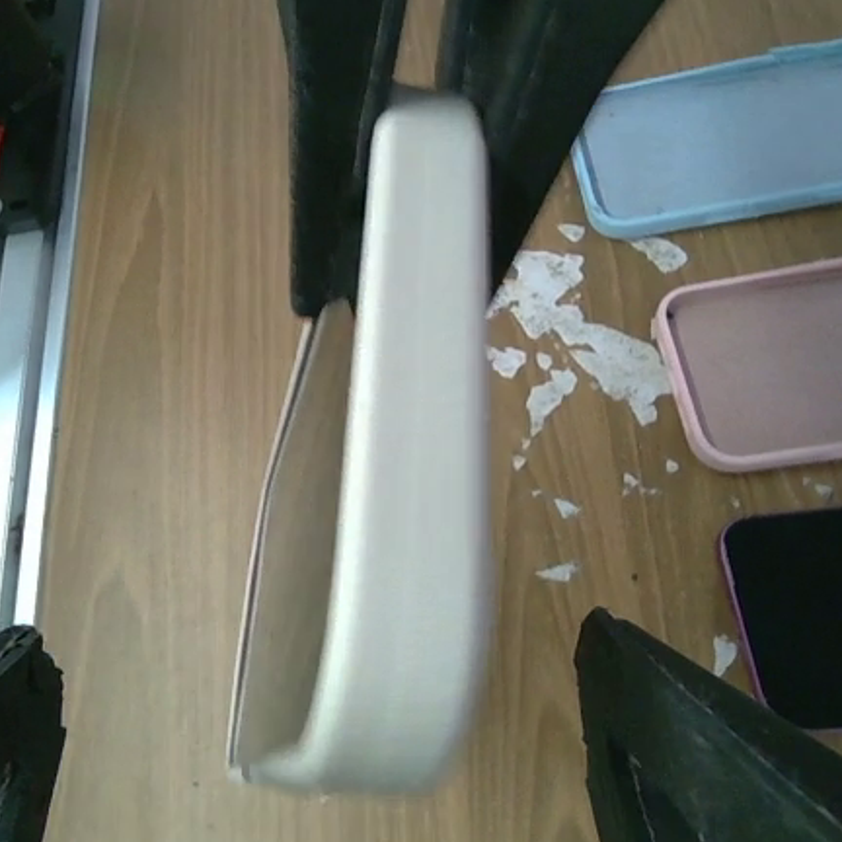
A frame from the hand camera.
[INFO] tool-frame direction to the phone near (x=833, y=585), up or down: Down.
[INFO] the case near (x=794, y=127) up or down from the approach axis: Up.
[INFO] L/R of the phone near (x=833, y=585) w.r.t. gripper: Right.
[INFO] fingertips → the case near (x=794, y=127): 0.339 m.
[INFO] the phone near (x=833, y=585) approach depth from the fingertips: 0.127 m.
